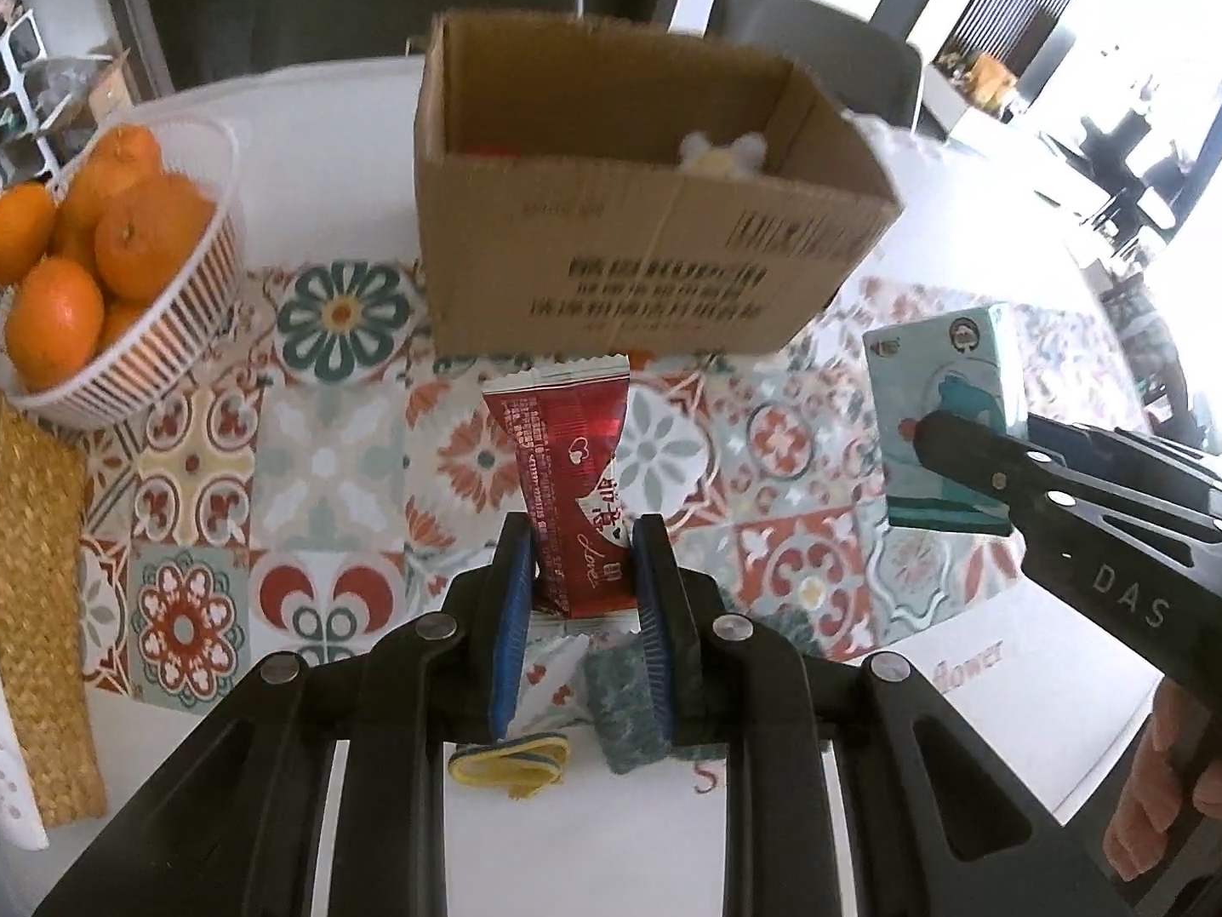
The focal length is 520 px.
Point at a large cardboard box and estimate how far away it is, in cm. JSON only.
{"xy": [568, 235], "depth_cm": 21.6}
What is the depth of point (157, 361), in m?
0.239
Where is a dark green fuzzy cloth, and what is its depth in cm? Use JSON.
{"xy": [614, 673], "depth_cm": 22.5}
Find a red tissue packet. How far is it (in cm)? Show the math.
Pixel: (562, 415)
Edges: (553, 365), (601, 614)
Size in the image = sqrt((601 - 553)**2 + (614 - 365)**2) = 254 px
Real size ~ 5.9 cm
Distance = focal length * real size / size in the image = 520 * 5.9 / 254 = 12.1 cm
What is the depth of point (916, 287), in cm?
42.1
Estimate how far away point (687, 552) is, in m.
0.283
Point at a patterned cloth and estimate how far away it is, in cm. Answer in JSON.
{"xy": [307, 496], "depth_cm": 26.0}
